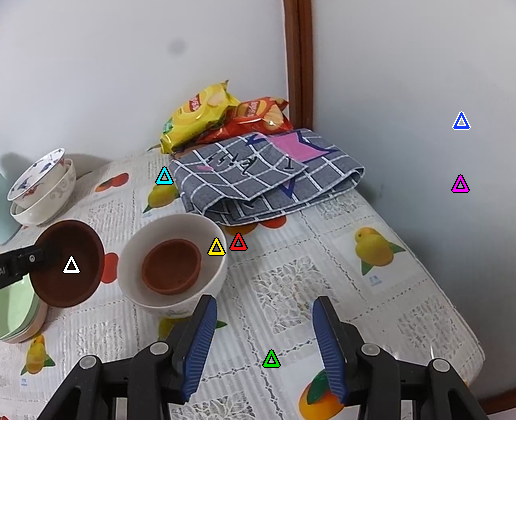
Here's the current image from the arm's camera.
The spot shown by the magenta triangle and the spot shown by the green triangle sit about 0.355 m from each other.
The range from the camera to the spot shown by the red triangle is 0.318 m.
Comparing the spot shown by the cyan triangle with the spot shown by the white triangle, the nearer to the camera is the spot shown by the white triangle.
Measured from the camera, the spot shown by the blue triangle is 0.246 m away.
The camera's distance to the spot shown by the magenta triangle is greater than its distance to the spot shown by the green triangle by 0.079 m.
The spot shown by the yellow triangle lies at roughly 0.256 m from the camera.
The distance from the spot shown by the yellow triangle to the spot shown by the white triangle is 0.148 m.
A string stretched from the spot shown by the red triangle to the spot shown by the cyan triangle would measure 0.237 m.
